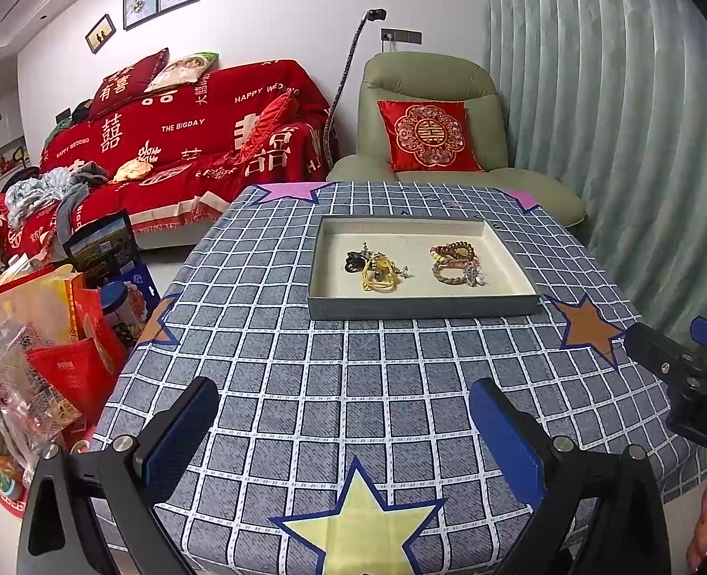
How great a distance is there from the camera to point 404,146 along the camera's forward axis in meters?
1.167

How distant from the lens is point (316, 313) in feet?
1.117

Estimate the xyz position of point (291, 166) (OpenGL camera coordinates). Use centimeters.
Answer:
(-22.9, 45.4, -104.9)

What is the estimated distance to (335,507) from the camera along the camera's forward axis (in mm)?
186

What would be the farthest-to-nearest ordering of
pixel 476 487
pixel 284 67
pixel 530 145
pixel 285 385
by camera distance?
pixel 284 67
pixel 530 145
pixel 285 385
pixel 476 487

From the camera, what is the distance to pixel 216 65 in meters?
1.445

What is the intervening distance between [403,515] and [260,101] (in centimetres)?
182.9

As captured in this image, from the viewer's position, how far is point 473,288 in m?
0.392

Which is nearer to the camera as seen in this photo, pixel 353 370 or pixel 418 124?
pixel 353 370

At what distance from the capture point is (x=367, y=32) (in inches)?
54.25

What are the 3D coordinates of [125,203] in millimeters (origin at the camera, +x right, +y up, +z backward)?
(-1110, 416, -1127)

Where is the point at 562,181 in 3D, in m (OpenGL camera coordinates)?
(0.938, 0.474, -1.051)

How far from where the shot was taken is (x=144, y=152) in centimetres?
143.5

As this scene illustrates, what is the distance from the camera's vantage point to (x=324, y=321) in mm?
348

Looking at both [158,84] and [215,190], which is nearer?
[215,190]

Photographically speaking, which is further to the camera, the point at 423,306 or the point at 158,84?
the point at 158,84

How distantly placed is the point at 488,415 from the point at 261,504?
0.195 meters

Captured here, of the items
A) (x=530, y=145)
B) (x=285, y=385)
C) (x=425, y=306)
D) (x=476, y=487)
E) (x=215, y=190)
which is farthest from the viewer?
(x=530, y=145)

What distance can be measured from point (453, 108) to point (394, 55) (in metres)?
0.438

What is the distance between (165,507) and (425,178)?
3.938ft

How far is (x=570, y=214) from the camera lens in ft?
2.855

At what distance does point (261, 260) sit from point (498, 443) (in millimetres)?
426

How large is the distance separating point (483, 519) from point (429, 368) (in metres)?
0.162
